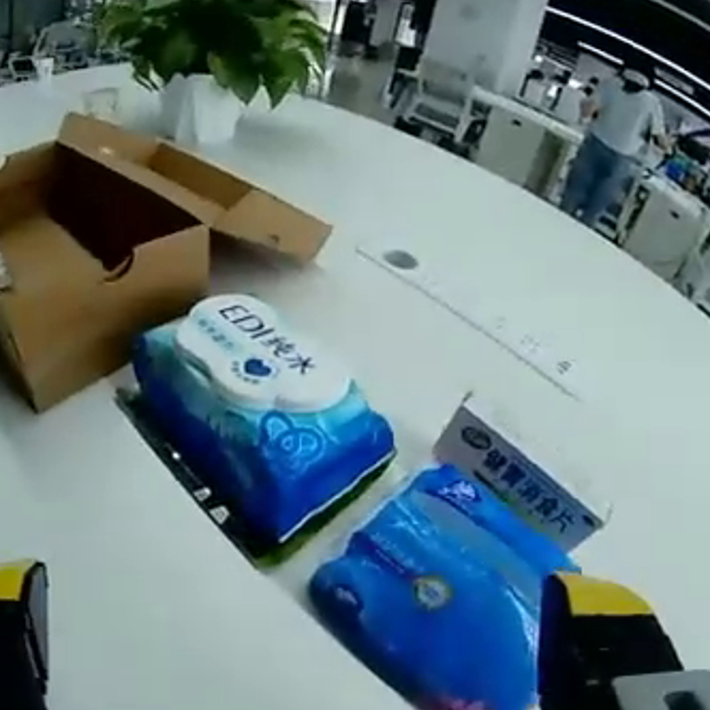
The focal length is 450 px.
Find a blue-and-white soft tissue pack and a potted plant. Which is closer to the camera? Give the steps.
Blue-and-white soft tissue pack: at (266, 413), depth ≈ 22.2 cm
Potted plant: at (210, 43), depth ≈ 54.3 cm
Comparison: 22.2 < 54.3
Answer: blue-and-white soft tissue pack
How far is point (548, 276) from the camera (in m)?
0.545
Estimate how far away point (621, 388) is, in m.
0.396
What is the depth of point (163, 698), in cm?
16.6
